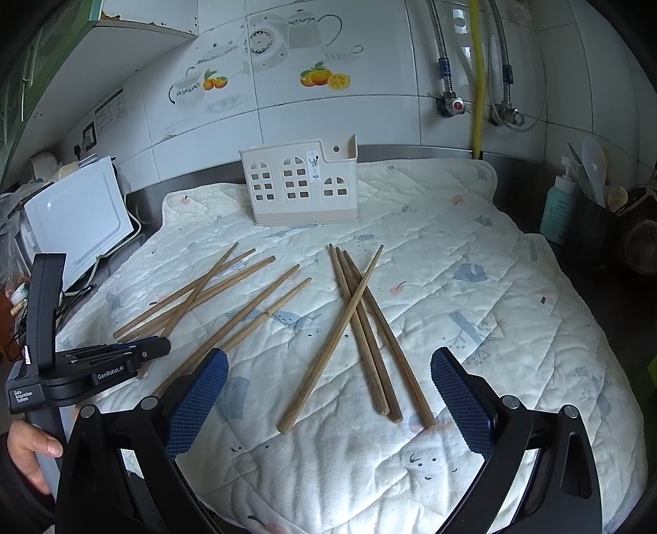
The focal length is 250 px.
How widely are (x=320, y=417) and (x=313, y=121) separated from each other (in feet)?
1.663

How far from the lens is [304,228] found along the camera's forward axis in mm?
412

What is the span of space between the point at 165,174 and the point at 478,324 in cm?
74.2

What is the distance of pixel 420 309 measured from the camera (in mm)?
231

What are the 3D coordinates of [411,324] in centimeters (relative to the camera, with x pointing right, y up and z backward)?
(7.5, -4.0, -21.7)

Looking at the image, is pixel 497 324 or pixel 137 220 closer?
pixel 497 324

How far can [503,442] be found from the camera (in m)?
0.045

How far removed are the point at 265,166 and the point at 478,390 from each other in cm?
41.0

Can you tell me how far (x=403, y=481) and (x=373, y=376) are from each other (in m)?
0.083

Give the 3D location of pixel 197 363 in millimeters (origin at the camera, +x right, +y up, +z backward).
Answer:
(-120, -77, -202)

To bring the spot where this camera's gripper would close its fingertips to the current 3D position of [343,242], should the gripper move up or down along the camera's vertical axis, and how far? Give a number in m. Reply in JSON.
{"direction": "up", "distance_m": 0.089}

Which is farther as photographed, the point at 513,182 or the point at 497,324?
the point at 513,182

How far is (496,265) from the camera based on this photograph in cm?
26.7

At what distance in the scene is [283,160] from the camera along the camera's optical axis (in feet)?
1.196

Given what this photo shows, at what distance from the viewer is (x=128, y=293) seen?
1.018ft

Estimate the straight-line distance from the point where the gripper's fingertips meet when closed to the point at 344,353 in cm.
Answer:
7.6

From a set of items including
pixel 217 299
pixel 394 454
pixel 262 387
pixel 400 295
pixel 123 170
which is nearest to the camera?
pixel 394 454

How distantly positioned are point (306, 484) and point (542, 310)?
0.271m

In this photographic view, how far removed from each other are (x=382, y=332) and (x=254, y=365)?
11.3cm

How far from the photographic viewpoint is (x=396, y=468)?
119 millimetres

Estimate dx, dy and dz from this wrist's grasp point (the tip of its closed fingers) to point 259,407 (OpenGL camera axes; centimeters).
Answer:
(-5.2, -5.8, -3.7)

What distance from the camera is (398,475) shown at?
11.5 centimetres

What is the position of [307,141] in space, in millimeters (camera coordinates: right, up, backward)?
(-31, 208, -340)

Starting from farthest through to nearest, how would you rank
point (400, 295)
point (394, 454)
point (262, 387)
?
point (400, 295)
point (262, 387)
point (394, 454)

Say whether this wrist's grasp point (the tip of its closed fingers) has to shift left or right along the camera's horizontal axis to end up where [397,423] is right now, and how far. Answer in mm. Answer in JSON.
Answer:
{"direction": "right", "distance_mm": 46}

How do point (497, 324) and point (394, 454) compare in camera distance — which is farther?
point (497, 324)

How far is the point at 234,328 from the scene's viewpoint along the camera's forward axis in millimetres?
237
